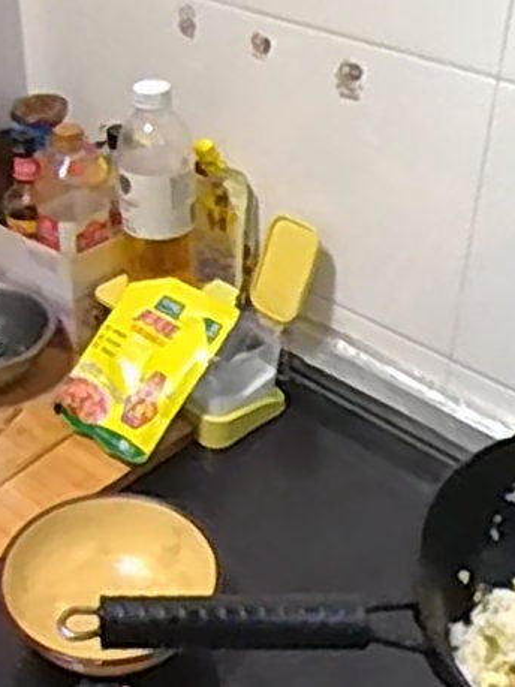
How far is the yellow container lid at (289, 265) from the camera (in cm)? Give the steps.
Endpoints: (299, 220), (269, 321)
Actual span: about 11.2 cm
Span in the image = sqrt((299 - 269)^2 + (321 - 220)^2) = 105 px
Focal length: about 1040 px
Distance = focal length * actual span / span in the image = 1040 * 11.2 / 105 = 110.9 cm
